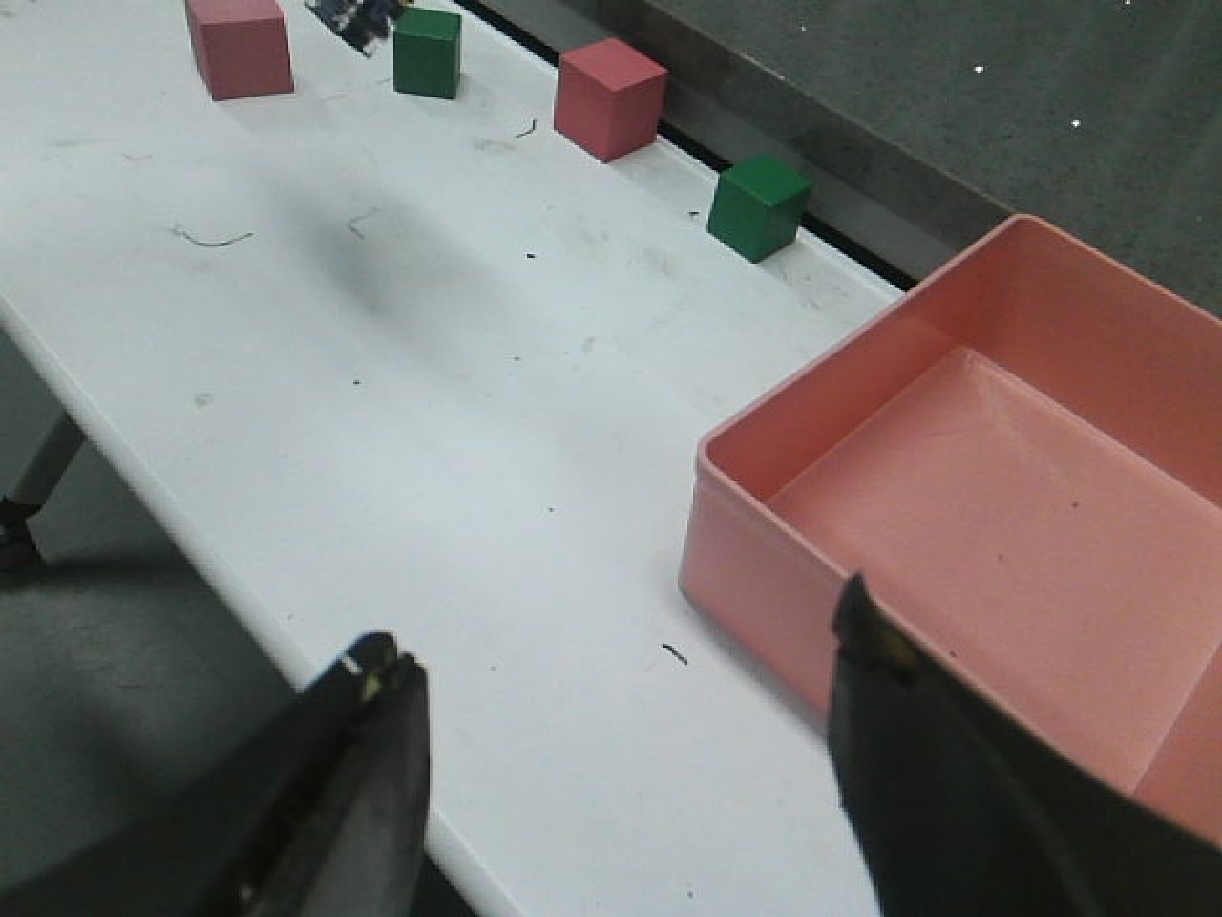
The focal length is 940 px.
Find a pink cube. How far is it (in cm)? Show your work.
Location: (608, 94)
Edge pixels: (600, 157), (617, 41)
Span in pixels = √((617 − 600)² + (157 − 41)²) = 117 px
Real span ≈ 9.0 cm
Distance from the camera = focal length × real span ÷ span in pixels = 940 × 9.0 ÷ 117 = 72.3 cm
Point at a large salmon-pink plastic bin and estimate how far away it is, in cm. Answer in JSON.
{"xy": [1003, 453], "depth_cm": 57.1}
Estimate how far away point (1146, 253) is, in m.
0.58
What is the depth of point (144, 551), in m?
1.28
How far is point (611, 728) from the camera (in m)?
0.42
